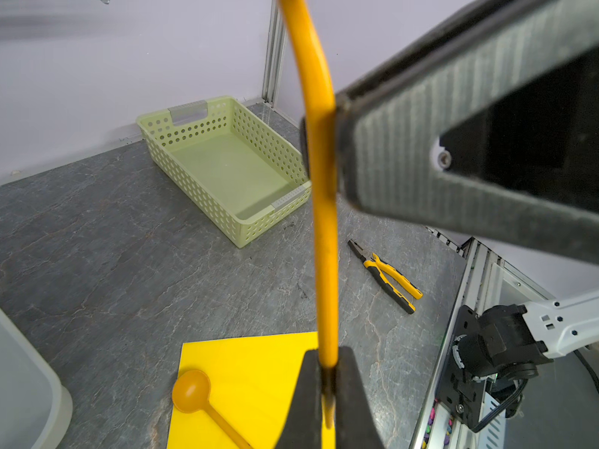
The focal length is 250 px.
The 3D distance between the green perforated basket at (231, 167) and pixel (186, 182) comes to 13 cm.
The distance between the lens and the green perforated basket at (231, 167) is 57 cm.
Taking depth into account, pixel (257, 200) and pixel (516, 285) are 64 cm apart.
